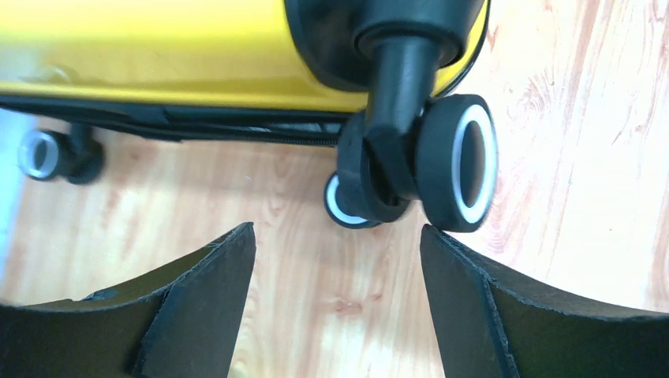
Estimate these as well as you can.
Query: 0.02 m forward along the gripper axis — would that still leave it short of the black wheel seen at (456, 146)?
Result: no
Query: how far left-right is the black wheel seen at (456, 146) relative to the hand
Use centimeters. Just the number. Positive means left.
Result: -4.2
